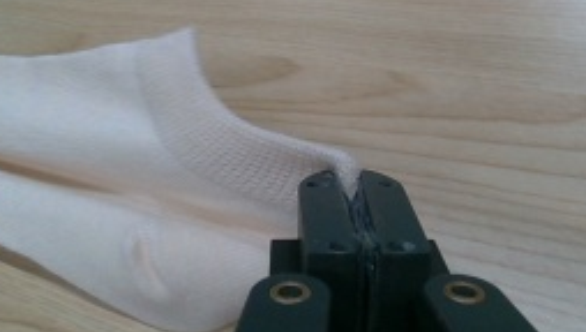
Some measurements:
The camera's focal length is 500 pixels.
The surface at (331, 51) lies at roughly 0.157 m from the camera.
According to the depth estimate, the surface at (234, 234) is 0.113 m from the camera.
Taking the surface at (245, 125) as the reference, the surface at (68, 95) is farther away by 0.043 m.
